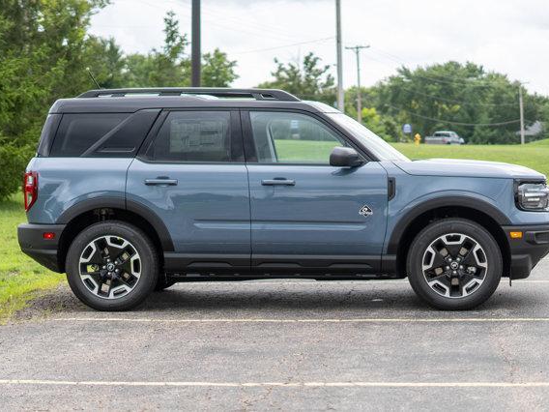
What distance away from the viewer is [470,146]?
256ft

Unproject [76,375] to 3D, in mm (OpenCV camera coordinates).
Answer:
(-1193, 1024, 6703)

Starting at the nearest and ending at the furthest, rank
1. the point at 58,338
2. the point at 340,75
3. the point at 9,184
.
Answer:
the point at 58,338 → the point at 9,184 → the point at 340,75

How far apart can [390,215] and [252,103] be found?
1.50 m

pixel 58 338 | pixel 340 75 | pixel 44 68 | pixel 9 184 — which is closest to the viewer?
pixel 58 338

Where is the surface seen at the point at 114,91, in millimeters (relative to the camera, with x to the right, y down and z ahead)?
(-1394, -998, 9674)

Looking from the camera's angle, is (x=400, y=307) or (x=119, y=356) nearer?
(x=119, y=356)

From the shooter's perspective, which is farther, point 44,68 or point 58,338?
point 44,68

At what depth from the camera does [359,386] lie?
20.6 ft

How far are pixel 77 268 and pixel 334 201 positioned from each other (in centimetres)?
221

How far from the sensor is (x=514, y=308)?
30.2 feet

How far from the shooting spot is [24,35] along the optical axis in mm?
40395

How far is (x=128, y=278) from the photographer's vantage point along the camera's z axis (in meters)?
9.25

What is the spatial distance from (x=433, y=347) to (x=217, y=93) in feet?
10.6

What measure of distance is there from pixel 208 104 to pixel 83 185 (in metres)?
1.23

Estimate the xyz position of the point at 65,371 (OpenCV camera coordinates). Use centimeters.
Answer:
(-129, 102, 682)

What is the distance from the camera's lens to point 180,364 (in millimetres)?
7004

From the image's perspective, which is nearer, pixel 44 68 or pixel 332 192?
pixel 332 192

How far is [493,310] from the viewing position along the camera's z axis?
9057mm

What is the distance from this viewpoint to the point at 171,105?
933 cm

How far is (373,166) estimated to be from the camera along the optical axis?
9.01 meters

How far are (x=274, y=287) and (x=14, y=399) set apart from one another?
16.7 feet

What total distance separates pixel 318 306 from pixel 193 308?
3.55ft
